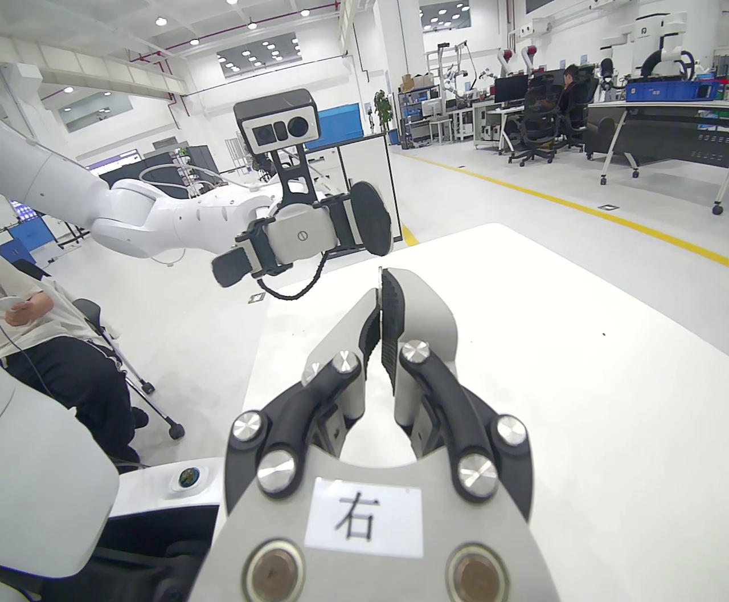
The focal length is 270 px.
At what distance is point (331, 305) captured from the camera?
0.56 meters

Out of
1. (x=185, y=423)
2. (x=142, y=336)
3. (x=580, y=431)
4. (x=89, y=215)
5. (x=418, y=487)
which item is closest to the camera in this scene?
(x=418, y=487)

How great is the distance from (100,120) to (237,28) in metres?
3.49

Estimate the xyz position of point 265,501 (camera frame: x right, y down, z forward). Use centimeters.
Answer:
(-2.2, 4.8, 6.0)

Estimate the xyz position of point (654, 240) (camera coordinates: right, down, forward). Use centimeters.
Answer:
(199.3, -32.0, 176.8)

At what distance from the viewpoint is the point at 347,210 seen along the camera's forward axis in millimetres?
276

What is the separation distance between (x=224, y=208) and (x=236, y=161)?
23.697 ft

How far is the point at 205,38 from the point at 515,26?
6.71 metres

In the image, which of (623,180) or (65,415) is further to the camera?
(623,180)

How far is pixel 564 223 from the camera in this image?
223.3 cm

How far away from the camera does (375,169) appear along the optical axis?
2143 millimetres

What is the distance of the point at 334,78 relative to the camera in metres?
6.15

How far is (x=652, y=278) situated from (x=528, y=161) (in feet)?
11.00

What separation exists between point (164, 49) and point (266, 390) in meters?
8.36

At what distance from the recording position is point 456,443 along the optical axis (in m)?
0.07

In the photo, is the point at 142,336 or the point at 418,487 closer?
the point at 418,487

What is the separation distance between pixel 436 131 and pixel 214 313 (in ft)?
20.66

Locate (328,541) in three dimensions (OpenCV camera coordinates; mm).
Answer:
(-7, 52, 54)

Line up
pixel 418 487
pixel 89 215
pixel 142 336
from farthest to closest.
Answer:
pixel 142 336
pixel 89 215
pixel 418 487

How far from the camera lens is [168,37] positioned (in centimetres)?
532.3

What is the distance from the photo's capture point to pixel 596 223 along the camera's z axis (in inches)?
83.28

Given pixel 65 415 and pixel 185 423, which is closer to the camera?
pixel 65 415

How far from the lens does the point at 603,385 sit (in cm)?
28.3
